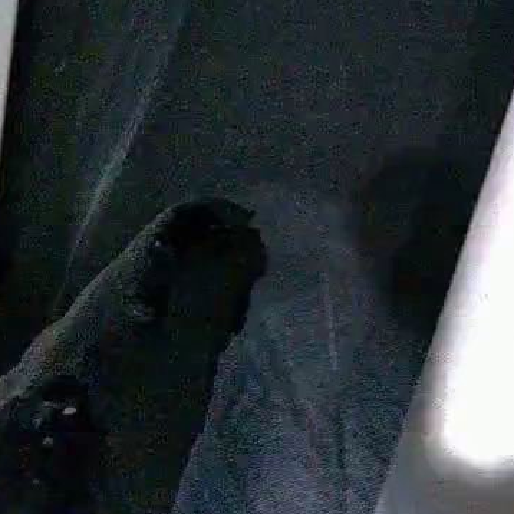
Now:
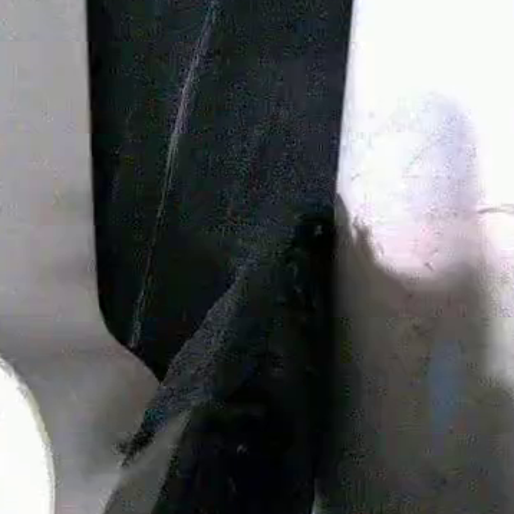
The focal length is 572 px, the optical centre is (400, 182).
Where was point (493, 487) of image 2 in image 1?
out of view
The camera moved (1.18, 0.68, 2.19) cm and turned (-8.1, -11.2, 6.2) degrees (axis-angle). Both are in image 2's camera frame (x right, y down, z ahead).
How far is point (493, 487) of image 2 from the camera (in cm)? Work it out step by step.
Match in image 1: out of view, so can't triangulate
Depth by eye ≈ 8.4 cm
